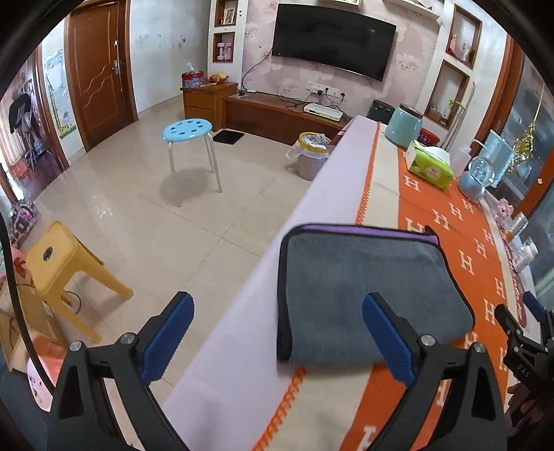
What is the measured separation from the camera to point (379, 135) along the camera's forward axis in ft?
1.950

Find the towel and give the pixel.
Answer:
(367,291)

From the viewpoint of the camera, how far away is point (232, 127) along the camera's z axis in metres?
2.070

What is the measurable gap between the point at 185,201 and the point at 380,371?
1.455 metres

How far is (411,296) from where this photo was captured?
0.233m

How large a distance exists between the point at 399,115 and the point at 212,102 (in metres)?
1.879

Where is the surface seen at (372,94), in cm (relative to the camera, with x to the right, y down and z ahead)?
(91.4, -132.6, 154.3)

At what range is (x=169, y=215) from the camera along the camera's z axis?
1.283 metres

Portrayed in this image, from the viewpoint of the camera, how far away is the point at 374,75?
53.43 inches

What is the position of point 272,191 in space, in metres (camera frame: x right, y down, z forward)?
(-0.020, -0.316, 1.516)

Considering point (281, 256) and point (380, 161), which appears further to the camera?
point (380, 161)

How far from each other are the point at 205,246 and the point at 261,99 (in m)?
1.579

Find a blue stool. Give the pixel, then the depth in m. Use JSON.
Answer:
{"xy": [188, 138], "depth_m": 1.002}

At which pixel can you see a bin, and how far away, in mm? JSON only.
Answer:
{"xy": [310, 155], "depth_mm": 1471}

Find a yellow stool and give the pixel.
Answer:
[59,263]

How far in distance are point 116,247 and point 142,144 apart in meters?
1.357

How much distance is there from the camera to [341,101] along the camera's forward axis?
1.732 meters

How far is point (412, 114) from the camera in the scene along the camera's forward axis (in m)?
0.486

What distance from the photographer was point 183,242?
1.172 metres

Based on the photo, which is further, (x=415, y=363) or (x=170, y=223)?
(x=170, y=223)

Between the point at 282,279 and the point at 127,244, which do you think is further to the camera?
the point at 127,244
